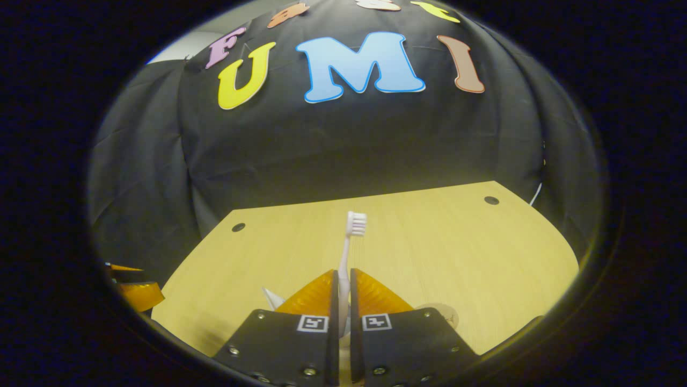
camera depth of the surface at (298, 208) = 25.7 inches
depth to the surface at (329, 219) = 21.4 inches
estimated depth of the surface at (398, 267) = 12.4 inches
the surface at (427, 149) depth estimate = 19.8 inches
